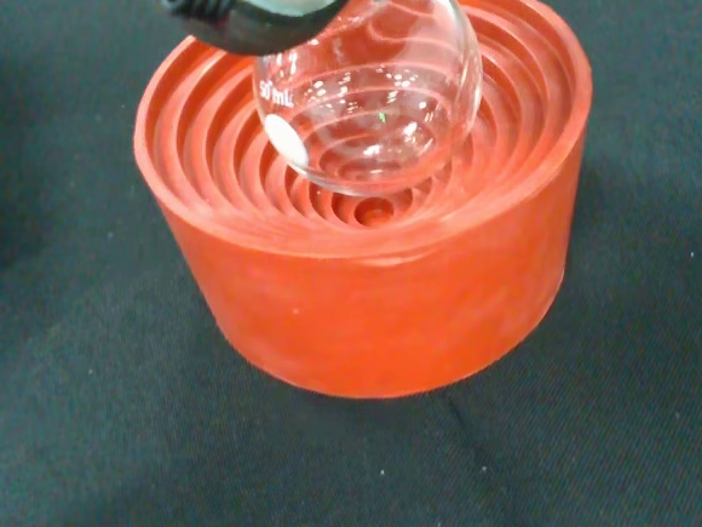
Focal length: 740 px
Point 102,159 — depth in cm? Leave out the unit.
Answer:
23.0
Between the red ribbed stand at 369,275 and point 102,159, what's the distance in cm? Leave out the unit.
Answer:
13.2
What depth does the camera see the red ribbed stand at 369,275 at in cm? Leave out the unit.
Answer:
13.0
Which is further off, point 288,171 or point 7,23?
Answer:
point 7,23
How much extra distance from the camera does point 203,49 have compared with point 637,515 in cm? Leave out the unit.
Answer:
3.4
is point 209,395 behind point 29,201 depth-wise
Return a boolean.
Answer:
false
